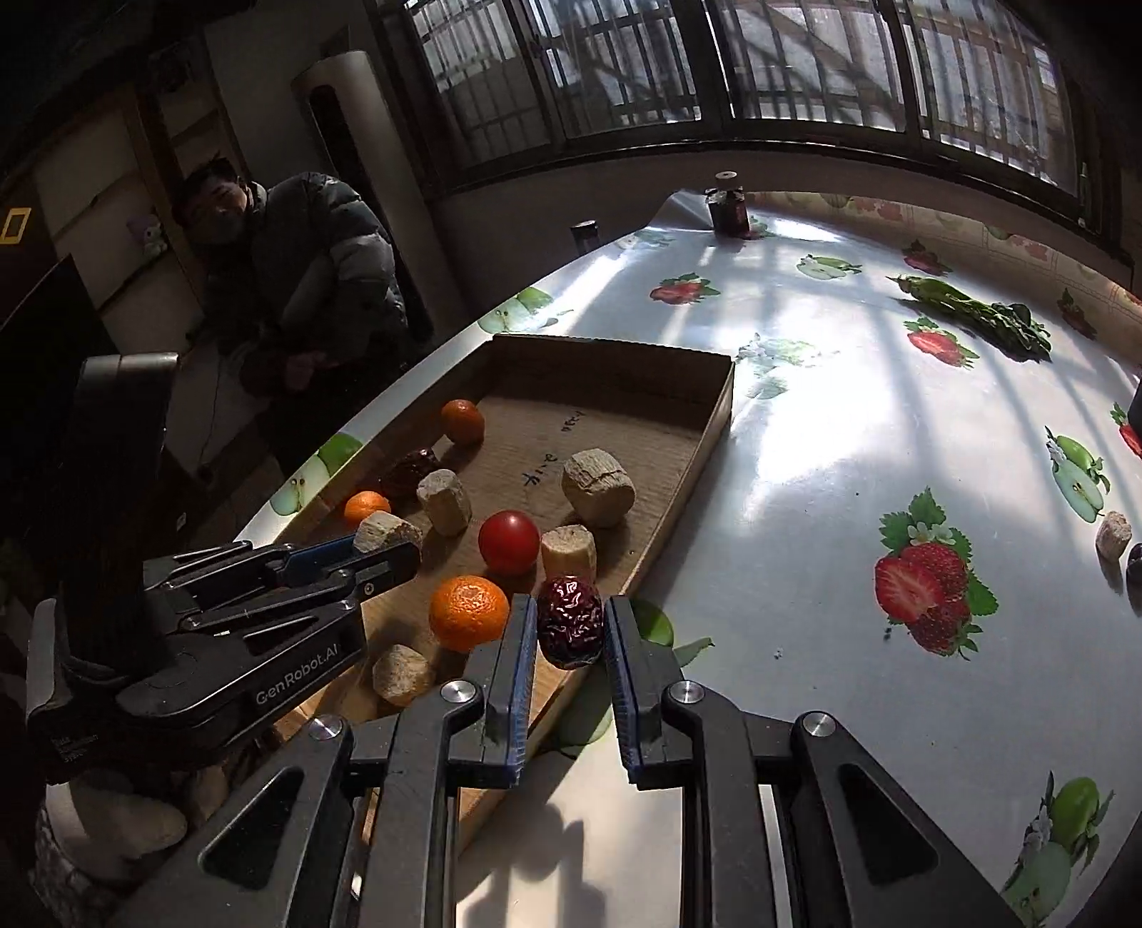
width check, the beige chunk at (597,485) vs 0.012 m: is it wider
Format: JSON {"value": true}
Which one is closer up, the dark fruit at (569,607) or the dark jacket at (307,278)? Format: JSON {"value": "dark fruit"}
